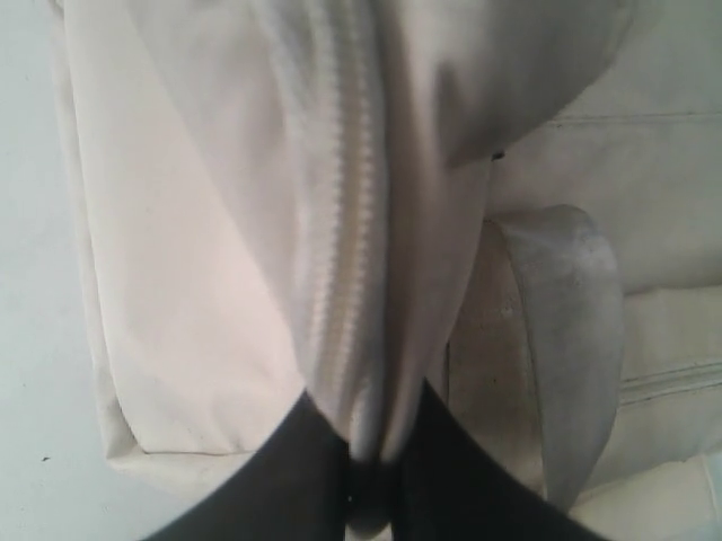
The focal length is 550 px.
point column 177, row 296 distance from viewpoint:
0.230 m
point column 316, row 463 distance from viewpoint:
0.074 m
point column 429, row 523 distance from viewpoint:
0.062 m
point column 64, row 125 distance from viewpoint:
0.242 m
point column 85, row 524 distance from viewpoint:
0.227 m
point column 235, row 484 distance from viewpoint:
0.071 m
